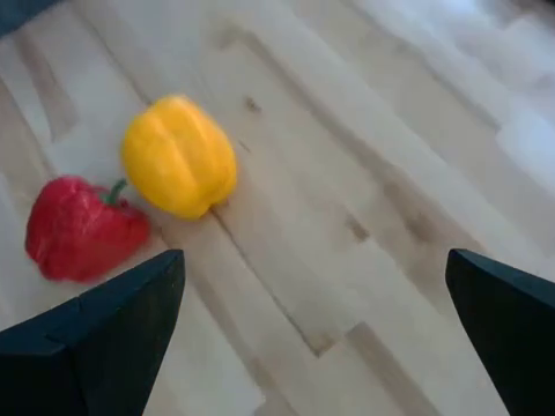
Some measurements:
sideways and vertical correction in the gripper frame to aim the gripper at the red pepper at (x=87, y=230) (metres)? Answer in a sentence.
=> You'd move 0.144 m left and 0.044 m down.
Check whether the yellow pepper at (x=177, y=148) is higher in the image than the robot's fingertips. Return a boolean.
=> True.
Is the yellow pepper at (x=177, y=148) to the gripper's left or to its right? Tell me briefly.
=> Hmm, left.
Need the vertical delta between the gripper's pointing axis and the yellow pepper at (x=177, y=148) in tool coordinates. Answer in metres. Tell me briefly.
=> 0.006 m up in the tool frame.
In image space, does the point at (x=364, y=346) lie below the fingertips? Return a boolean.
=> True.
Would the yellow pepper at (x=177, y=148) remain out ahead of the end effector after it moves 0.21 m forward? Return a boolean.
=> False
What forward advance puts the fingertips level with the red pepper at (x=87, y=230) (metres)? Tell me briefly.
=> Still 0.130 m.
